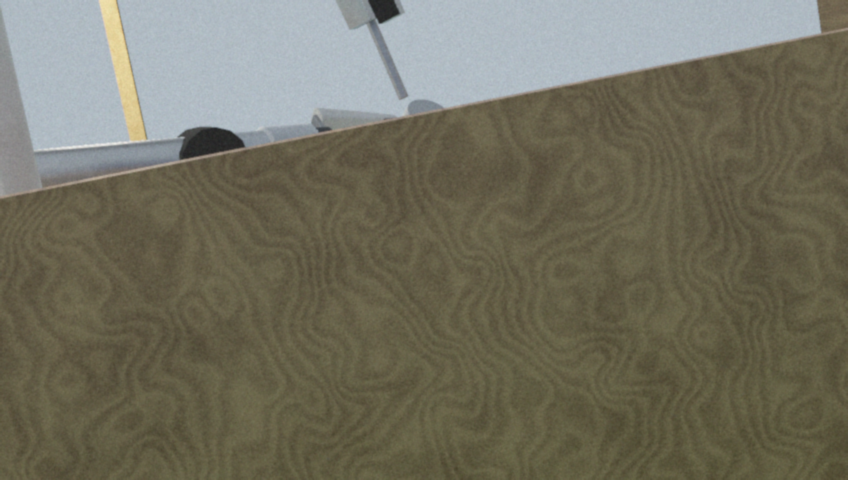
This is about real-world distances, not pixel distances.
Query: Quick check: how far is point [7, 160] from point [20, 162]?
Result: 0.01 meters
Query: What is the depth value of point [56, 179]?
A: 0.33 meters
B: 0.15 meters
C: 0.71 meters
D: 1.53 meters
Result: D
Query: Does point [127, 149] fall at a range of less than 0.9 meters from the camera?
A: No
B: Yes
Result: A
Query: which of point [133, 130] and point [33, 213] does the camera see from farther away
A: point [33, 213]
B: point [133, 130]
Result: B
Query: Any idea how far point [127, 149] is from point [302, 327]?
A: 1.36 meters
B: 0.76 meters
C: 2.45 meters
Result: B
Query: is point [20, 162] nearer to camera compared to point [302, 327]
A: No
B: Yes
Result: A
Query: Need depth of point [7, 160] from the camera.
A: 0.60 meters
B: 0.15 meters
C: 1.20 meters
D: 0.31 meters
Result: C
